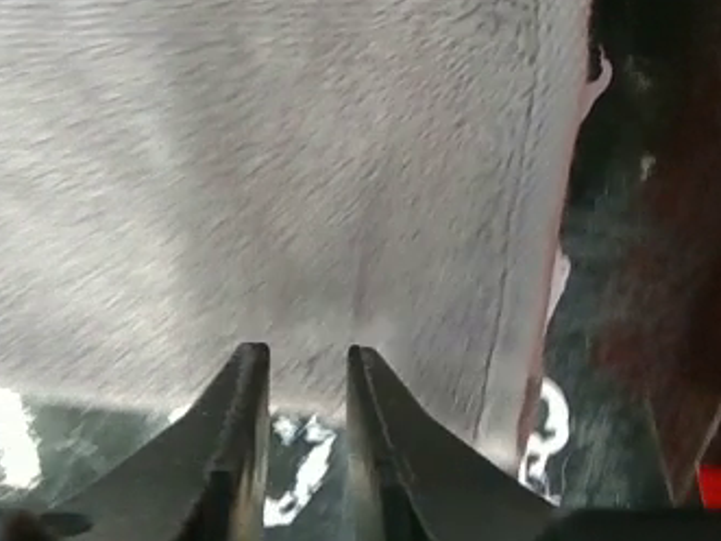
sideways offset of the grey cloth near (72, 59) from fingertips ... 4 centimetres to the left
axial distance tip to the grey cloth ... 4 centimetres
